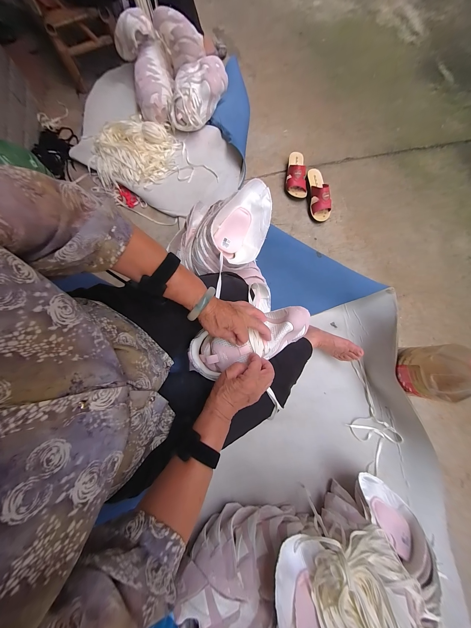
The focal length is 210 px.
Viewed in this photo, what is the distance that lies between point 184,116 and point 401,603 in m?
1.555

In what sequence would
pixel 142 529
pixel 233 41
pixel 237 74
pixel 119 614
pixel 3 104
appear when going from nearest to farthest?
pixel 119 614 → pixel 142 529 → pixel 3 104 → pixel 237 74 → pixel 233 41

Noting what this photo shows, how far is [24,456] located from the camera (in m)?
0.162

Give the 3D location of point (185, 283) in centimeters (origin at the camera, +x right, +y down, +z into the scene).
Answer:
(-7.4, -4.6, 31.2)

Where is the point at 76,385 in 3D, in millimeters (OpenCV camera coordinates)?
(-148, 67, 195)

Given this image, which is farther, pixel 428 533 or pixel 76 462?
pixel 428 533

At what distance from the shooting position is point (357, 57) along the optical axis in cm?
107.4

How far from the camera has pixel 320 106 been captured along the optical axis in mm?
1010

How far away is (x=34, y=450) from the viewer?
168 millimetres

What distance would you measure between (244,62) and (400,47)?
854 millimetres

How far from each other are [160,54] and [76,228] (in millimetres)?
1193

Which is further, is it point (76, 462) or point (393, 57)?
point (393, 57)

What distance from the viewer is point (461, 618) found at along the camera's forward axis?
0.606 meters

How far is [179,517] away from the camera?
0.776 ft

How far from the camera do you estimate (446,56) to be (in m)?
1.092

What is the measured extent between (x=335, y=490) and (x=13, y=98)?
181.3 centimetres

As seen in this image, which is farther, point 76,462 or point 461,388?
point 461,388

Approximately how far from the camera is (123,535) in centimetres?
22.5

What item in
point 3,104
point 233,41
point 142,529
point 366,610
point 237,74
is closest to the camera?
point 142,529

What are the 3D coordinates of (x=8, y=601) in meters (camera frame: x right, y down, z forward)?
(-0.151, 0.191, 0.139)

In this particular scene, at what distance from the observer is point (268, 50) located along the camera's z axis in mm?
1052

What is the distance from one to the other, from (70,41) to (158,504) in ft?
5.293

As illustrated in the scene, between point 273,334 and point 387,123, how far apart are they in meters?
1.290
